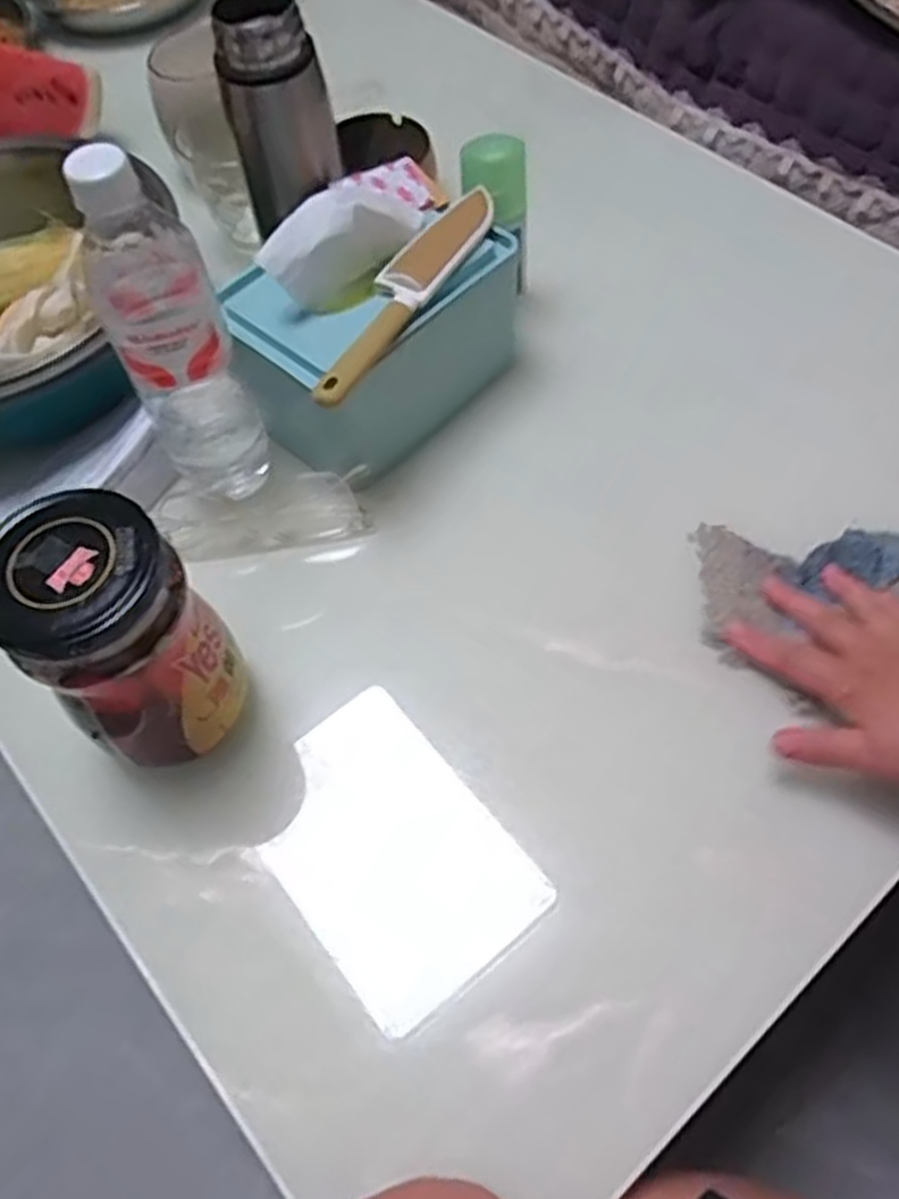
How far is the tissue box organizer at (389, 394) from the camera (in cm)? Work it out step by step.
Edges: (233, 356), (515, 356)
Actual size ≈ 18.6 cm
Size in the image = 515 − 233 = 282 px
Focal length ≈ 880 px
Distance = focal length × actual size / size in the image = 880 × 18.6 / 282 = 58.0 cm
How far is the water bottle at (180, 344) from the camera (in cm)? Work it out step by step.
Edges: (94, 142), (228, 498)
Actual size ≈ 21.8 cm
Size in the image = √((228 − 94)² + (498 − 142)²) = 380 px
Distance = focal length × actual size / size in the image = 880 × 21.8 / 380 = 50.5 cm
